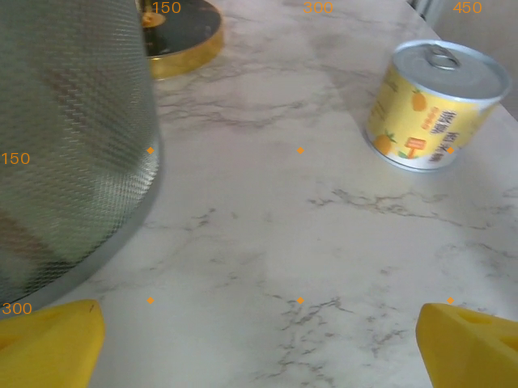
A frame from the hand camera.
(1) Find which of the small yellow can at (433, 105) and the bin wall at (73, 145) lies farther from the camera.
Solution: The small yellow can
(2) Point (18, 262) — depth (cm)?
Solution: 13.8 cm
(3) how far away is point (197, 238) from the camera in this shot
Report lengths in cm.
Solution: 19.1 cm
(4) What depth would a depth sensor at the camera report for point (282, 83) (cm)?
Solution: 29.7 cm
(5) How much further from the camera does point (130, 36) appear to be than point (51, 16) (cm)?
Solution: 4.3 cm
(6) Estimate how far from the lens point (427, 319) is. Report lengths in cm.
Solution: 9.0 cm
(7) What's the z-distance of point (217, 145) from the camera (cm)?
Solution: 24.3 cm
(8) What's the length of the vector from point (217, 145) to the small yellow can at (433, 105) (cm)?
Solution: 14.8 cm
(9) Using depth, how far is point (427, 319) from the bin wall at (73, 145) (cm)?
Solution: 14.7 cm
